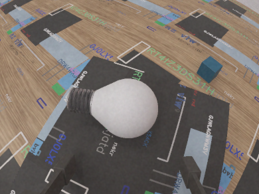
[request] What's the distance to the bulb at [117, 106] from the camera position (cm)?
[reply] 14 cm
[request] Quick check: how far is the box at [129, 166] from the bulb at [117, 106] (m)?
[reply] 0.07 m
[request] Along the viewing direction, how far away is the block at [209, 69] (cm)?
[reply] 26 cm
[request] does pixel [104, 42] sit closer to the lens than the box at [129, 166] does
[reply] nope
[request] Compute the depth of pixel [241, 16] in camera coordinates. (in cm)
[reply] 47 cm
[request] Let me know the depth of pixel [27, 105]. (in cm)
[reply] 24 cm
